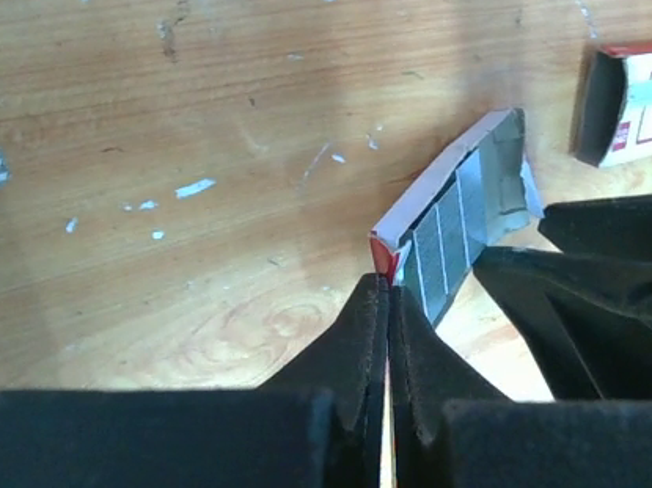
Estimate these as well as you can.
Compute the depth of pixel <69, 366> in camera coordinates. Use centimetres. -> about 14.5 centimeters
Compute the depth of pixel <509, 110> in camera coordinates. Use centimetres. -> about 17.8 centimeters
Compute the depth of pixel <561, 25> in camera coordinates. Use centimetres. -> about 18.4 centimeters
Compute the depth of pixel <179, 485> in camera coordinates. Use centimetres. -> about 3.3 centimeters
